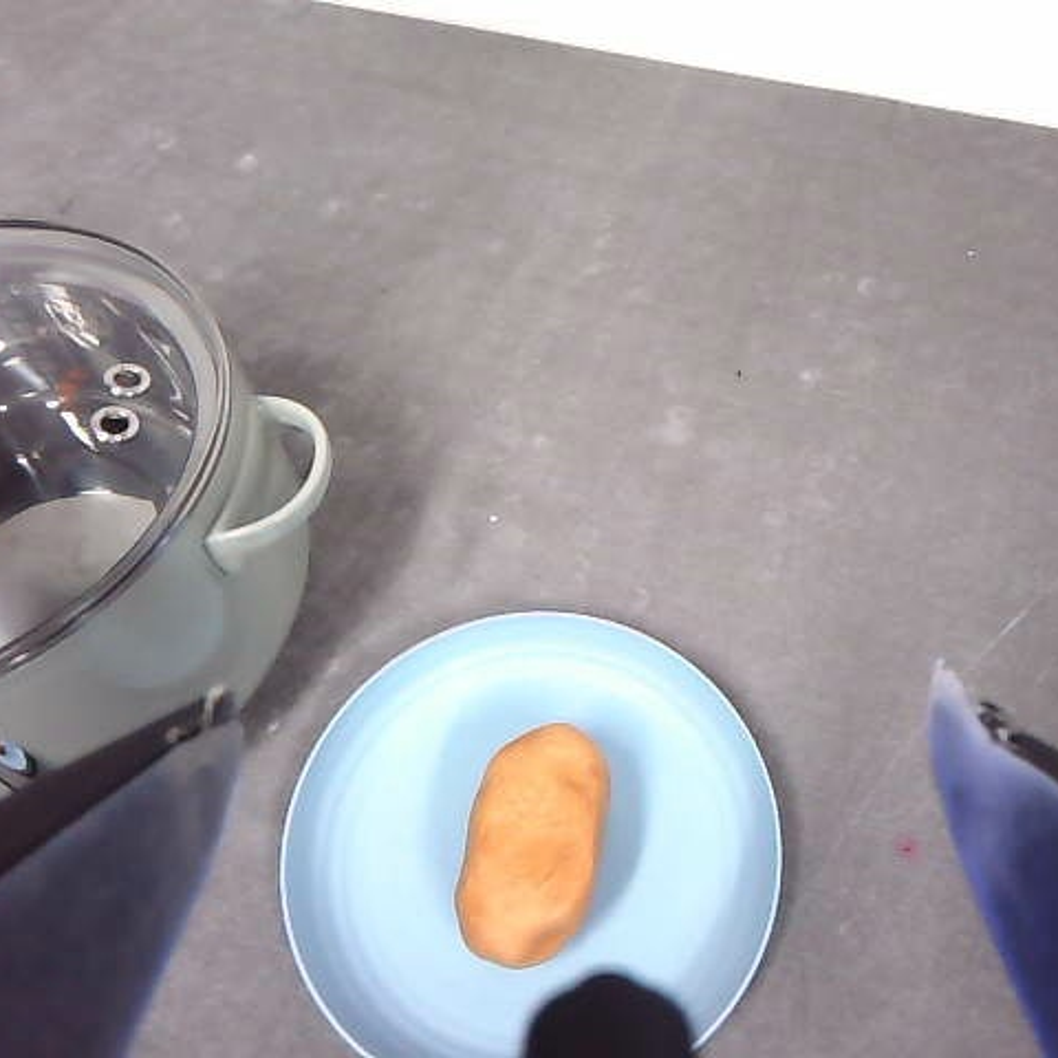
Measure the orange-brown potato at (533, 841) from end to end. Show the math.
Real size ~ 9.0 cm
Edge pixels: (510, 967), (556, 724)
Size in the image = sqrt((556 - 510)**2 + (967 - 724)**2) = 247 px
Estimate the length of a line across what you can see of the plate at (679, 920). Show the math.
Real size ~ 19.9 cm
Edge pixels: (282, 852), (777, 816)
Size in the image = sqrt((777 - 282)**2 + (852 - 816)**2) = 496 px
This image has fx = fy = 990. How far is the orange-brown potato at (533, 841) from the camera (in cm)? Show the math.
Depth = focal length * real size / size in the image = 990 * 9.0 / 247 = 36.1 cm
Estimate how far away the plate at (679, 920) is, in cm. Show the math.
Depth = focal length * real size / size in the image = 990 * 19.9 / 496 = 39.7 cm
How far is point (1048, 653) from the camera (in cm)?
46.8
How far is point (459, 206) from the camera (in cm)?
65.2
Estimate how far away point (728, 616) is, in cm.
48.2
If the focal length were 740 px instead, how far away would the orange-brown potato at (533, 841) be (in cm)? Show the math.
Depth = focal length * real size / size in the image = 740 * 9.0 / 247 = 27.0 cm
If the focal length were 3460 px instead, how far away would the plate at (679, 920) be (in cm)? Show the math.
Depth = focal length * real size / size in the image = 3460 * 19.9 / 496 = 138.8 cm
